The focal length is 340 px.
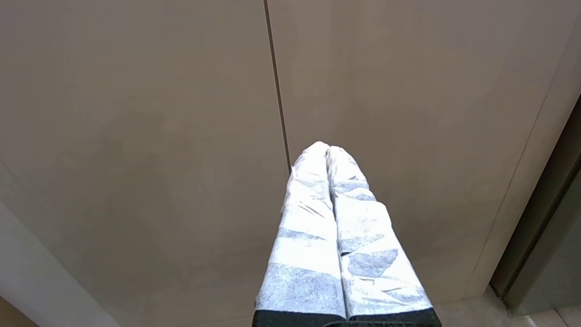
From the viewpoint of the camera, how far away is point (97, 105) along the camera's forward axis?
1.694 ft

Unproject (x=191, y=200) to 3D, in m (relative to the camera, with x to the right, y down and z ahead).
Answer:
(-0.191, 0.072, 0.656)

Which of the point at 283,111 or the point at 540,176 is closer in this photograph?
the point at 283,111

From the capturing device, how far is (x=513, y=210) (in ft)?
2.585

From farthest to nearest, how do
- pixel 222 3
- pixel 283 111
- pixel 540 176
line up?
pixel 540 176
pixel 283 111
pixel 222 3

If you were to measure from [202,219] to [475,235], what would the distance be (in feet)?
2.148

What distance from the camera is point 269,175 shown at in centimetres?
64.1

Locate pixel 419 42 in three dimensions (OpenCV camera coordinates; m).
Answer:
(0.193, -0.180, 0.512)

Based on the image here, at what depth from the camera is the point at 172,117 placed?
1.783ft

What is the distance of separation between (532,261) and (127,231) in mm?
952

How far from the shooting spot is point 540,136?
0.655 meters

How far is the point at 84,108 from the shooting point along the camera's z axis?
1.693 ft

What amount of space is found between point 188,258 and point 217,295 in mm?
167

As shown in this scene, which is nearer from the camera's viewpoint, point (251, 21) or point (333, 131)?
point (251, 21)

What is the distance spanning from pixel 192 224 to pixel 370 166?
14.78 inches

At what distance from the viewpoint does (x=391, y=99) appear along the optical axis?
0.568m

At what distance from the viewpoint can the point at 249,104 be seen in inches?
21.46

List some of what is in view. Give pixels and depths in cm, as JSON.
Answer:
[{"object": "beige cabinet doors", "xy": [143, 113], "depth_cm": 53.4}]
